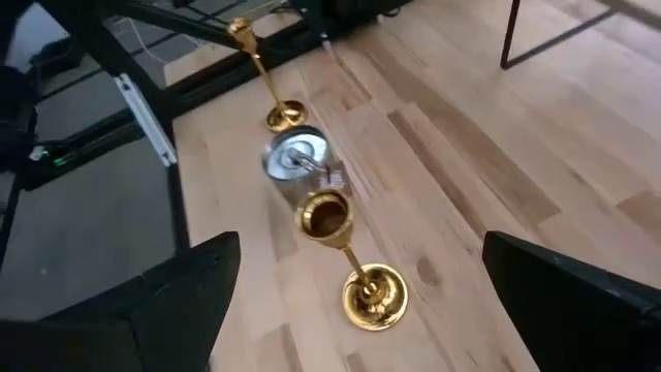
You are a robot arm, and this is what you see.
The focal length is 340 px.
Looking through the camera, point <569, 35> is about 0.469 m away.
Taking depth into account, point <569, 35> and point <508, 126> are 0.187 m apart.
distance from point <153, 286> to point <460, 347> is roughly 0.311 m
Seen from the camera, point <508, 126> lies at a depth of 0.416 m.
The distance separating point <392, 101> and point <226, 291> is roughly 0.437 m.
